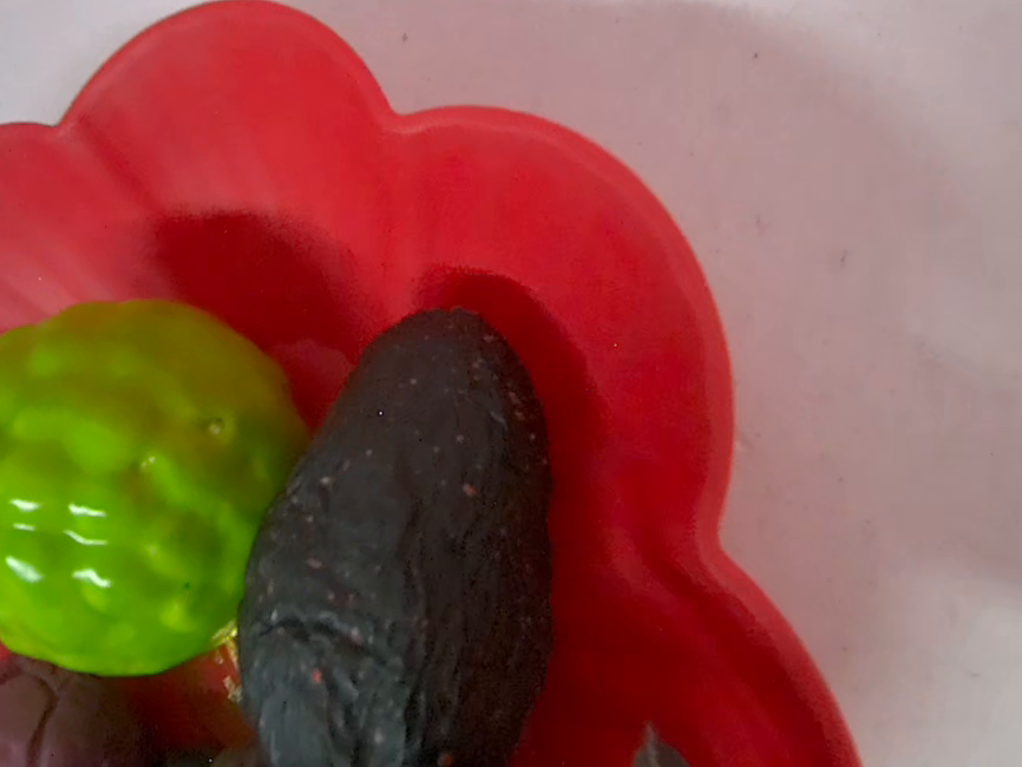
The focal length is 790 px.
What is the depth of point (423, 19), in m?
0.207
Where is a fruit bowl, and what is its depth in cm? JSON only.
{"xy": [227, 182], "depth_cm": 19.3}
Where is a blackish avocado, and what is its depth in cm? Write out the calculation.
Position in the image: (400, 570)
Opposite edges: (247, 572), (551, 570)
Span in pixels = √((551 − 247)² + (572 − 570)²) = 304 px
Actual span ≈ 5.3 cm
Depth = focal length × actual span / span in pixels = 790 × 5.3 / 304 = 13.8 cm
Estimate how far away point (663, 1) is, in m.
0.182
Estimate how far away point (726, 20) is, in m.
0.176
